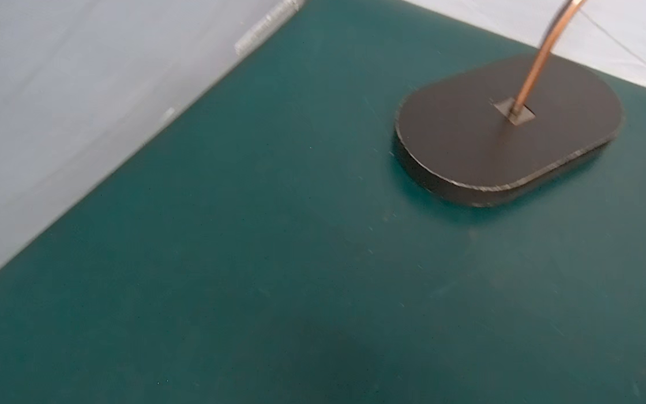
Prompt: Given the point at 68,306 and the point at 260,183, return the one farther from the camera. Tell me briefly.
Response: The point at 260,183, I'd say.

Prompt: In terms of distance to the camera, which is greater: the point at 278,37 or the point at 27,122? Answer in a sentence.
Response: The more distant is the point at 278,37.

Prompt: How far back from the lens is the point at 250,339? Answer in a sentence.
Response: The depth is 8.8 in.

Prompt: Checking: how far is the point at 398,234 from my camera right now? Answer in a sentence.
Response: The point at 398,234 sits about 10.6 in away.

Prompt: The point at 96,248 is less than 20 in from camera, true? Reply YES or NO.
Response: YES.

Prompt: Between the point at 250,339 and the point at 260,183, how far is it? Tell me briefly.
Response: 4.5 in or so.

